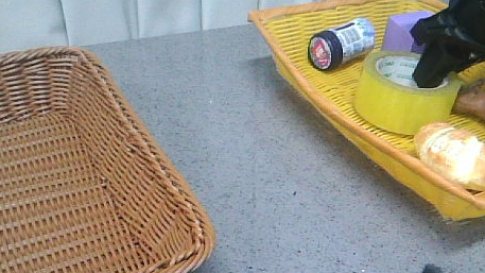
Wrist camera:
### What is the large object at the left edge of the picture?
It is an empty brown woven basket.

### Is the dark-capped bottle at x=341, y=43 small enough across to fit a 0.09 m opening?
yep

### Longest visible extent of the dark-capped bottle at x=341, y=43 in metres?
0.094

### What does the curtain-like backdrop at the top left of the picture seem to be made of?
It seems to be made of pale fabric.

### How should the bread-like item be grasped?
Gently, without squeezing it hard.

